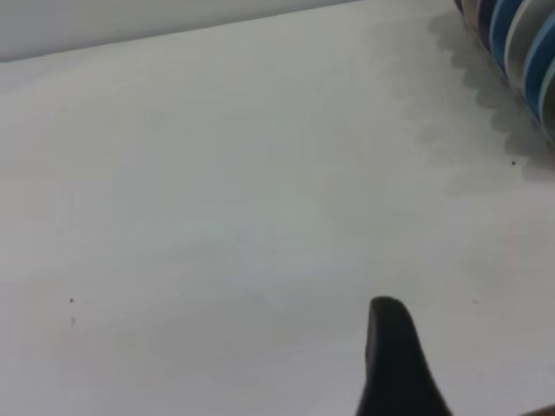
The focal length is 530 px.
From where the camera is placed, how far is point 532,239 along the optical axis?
0.42 m

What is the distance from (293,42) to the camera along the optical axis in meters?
0.57

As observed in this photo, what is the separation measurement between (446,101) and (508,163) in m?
0.09

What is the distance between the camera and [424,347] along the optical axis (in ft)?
1.24

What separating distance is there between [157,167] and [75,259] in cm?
10.7

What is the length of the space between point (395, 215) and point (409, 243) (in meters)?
0.03

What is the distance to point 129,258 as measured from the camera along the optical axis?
42.9cm

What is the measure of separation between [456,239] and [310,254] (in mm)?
118

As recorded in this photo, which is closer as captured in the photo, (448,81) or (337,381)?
(337,381)

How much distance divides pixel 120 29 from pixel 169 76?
8.2cm

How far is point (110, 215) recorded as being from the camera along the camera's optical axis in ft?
1.48

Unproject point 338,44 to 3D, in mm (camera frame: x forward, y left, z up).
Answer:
(560, -58, 178)

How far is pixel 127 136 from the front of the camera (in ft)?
1.64

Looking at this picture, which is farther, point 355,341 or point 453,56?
point 453,56

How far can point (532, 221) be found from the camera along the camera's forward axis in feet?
1.41

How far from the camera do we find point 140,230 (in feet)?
1.45

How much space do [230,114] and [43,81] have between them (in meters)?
0.20

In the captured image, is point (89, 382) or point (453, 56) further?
point (453, 56)

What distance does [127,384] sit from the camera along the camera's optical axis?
0.38 metres

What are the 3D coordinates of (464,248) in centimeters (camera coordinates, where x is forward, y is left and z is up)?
(42.3, -14.3, -2.8)

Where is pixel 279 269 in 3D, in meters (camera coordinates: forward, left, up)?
(0.425, 0.003, -0.045)
